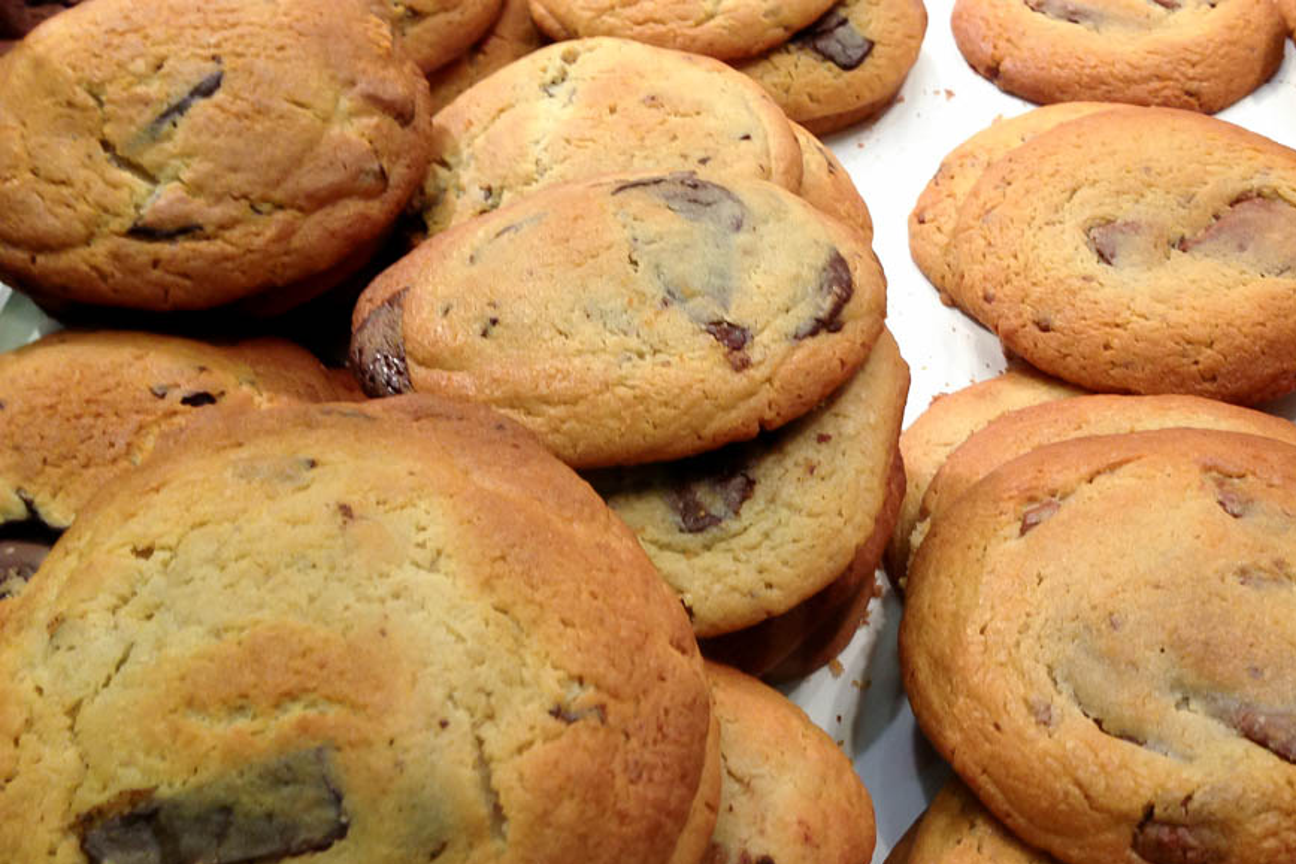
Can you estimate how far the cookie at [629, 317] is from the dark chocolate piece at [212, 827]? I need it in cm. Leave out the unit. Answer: 10.8
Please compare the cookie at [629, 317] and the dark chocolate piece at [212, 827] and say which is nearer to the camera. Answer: dark chocolate piece
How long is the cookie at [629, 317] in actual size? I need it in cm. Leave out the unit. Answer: 9.0
